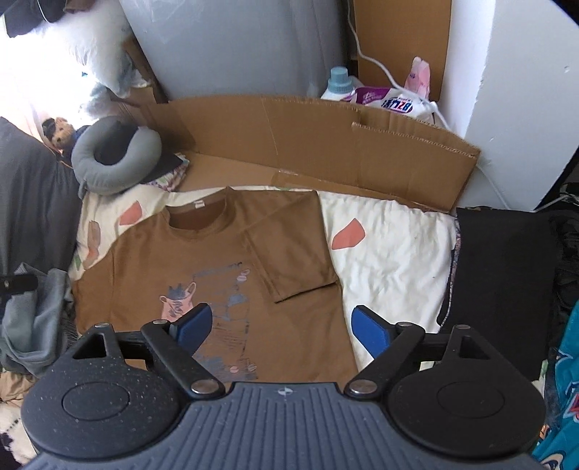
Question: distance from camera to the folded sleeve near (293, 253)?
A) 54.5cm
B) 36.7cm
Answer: A

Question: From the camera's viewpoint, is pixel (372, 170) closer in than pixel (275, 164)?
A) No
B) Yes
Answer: B

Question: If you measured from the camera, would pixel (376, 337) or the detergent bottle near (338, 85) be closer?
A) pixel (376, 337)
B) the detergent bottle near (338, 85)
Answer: A

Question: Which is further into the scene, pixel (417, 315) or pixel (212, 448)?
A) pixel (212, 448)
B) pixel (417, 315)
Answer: B

